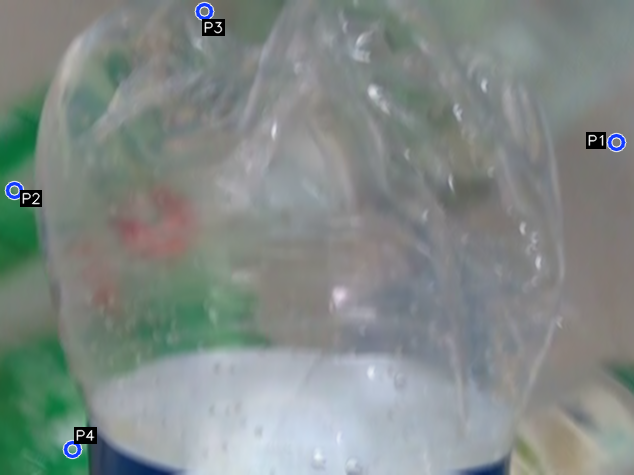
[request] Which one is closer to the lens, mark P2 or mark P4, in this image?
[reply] mark P4
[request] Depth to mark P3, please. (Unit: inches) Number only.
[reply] 16.5
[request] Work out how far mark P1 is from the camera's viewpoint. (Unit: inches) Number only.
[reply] 18.3
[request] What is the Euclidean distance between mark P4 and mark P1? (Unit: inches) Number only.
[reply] 16.8
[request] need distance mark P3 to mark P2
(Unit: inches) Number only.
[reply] 8.8
